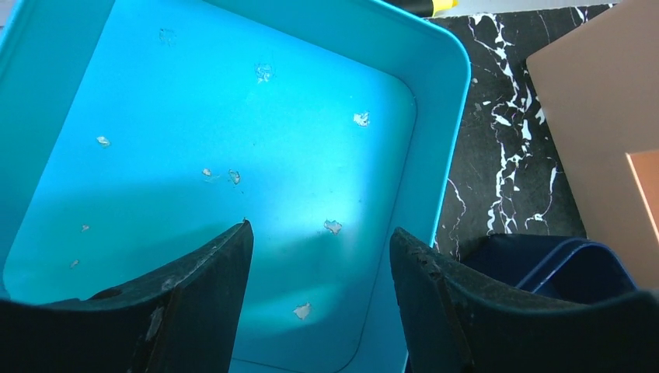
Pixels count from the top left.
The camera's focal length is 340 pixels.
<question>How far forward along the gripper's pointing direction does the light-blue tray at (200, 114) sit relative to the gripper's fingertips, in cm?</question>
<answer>Only counting the approach direction, the light-blue tray at (200, 114) is forward of the fingertip plane by 6.8 cm.</answer>
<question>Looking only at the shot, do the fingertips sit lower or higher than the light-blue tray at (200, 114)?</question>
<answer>The fingertips are lower in the shot.</answer>
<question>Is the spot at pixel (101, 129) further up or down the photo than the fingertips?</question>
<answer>The spot at pixel (101, 129) is further up in the photo.</answer>
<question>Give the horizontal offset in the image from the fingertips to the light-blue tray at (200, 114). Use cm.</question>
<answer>To be in line with the light-blue tray at (200, 114), the fingertips should slide 6.6 cm left.</answer>
